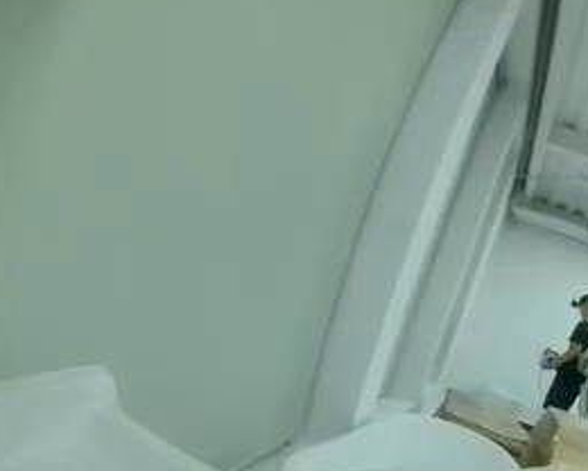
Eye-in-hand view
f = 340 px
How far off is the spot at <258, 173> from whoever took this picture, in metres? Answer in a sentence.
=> From the lens, the spot at <258, 173> is about 0.725 metres away.
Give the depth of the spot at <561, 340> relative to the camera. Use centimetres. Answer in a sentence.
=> The estimated depth of the spot at <561, 340> from the camera is 305.2 centimetres.
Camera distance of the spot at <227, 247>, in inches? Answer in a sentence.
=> The camera sees the spot at <227, 247> at a depth of 27.3 inches.
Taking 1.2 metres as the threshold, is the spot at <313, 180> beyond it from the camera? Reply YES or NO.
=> NO.
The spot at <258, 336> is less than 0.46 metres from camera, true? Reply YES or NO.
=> NO.
